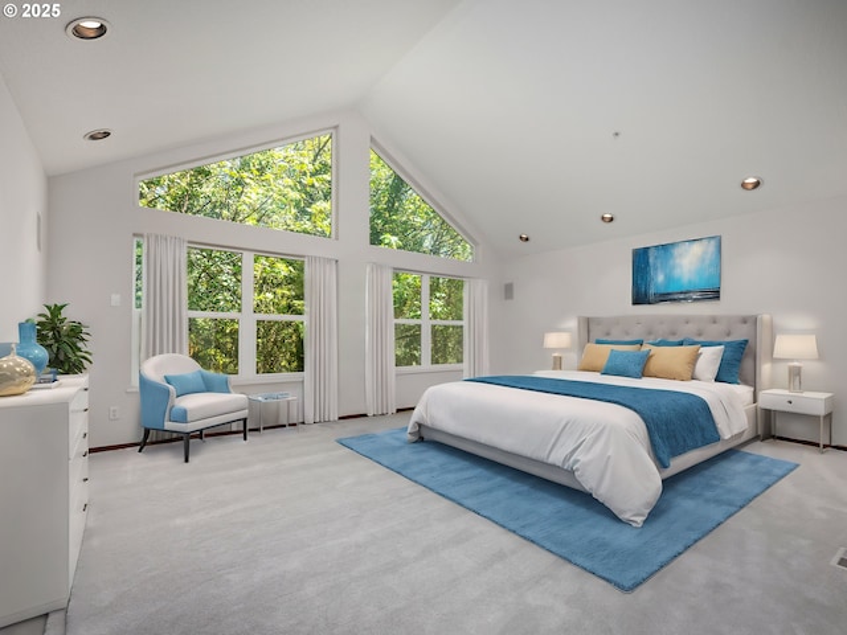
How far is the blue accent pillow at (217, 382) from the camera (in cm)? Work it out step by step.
Opposite edges: (203, 381), (229, 381)
True size ≈ 25.3 cm
Size in pixels = 229 − 203 = 26 px
Focal length ≈ 450 px
Distance from the camera = focal length × true size ÷ size in pixels = 450 × 25.3 ÷ 26 = 437.9 cm
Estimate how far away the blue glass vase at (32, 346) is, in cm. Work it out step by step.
Opposite edges: (19, 322), (41, 375)
True size ≈ 28.2 cm
Size in pixels = √((41 − 19)² + (375 − 322)²) = 57 px
Distance from the camera = focal length × true size ÷ size in pixels = 450 × 28.2 ÷ 57 = 222.6 cm
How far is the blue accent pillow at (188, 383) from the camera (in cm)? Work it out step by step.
Opposite edges: (165, 381), (202, 375)
True size ≈ 34.2 cm
Size in pixels = √((202 − 165)² + (381 − 375)²) = 37 px
Distance from the camera = focal length × true size ÷ size in pixels = 450 × 34.2 ÷ 37 = 415.9 cm
